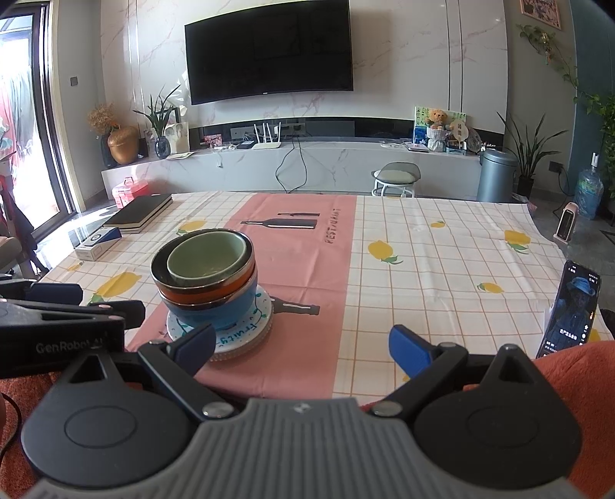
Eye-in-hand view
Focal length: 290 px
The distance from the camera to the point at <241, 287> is 0.31 m.
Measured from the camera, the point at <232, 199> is 0.80 m away.
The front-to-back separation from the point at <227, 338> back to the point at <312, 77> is 1.33 m.
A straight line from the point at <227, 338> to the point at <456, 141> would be 2.02 m long.
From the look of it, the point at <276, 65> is 1.65 m from the camera.
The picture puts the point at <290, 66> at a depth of 1.65 m.
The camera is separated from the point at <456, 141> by 1.70 m.
